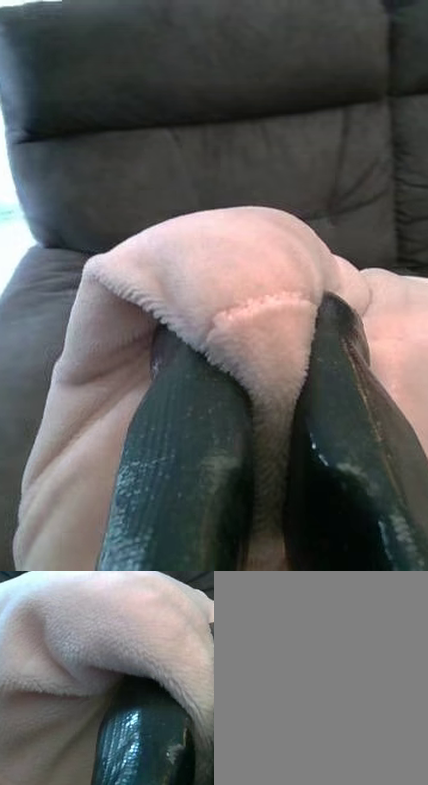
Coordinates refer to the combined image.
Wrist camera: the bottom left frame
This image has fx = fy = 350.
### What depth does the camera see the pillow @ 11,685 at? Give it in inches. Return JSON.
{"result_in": 3}

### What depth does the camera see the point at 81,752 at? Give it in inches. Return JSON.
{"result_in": 3}

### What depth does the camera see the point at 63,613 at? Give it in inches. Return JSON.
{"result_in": 3}

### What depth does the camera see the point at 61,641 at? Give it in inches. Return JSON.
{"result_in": 3}

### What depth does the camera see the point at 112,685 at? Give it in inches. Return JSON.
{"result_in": 3}

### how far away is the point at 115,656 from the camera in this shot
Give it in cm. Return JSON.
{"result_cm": 6}

